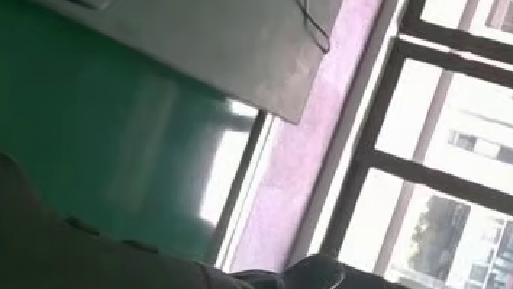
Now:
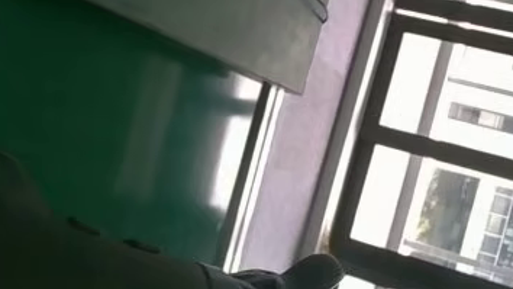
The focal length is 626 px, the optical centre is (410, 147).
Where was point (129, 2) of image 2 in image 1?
[128, 28]
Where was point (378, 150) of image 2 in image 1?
[372, 173]
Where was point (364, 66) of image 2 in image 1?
[363, 89]
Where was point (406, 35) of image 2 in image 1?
[408, 61]
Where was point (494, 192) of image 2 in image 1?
[485, 220]
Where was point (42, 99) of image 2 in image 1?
[31, 120]
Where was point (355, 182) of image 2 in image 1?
[347, 203]
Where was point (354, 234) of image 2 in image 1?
[342, 256]
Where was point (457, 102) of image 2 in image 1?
[454, 129]
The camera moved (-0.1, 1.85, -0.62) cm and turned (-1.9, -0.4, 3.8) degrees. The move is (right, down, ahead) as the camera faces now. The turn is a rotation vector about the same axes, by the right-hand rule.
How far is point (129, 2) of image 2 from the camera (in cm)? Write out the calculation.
Same point in image 1: (128, 28)
Lens distortion: small
With the camera's turn undone = (128, 28) rotated by (1.9, 0.4, -3.8) degrees = (123, 26)
Shift in y = 26 - 2 = 24 px
Pixels from centre = 26 - 147 = -121 px
Depth = (focal length * move down - pixels from centre * move ahead) / shift = (626 * 1.85 - (-121) * (-0.62)) / 24 = (1158.1 - 75.02) / 24 = 1083.08 / 24 = 45.1 cm
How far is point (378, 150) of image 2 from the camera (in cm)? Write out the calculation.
Same point in image 1: (372, 173)
Lens distortion: small
With the camera's turn undone = (372, 173) rotated by (1.9, 0.4, -3.8) degrees = (378, 155)
Shift in y = 155 - 150 = 5 px, too small to triangulate
Depth by eye ~ 269.0 cm
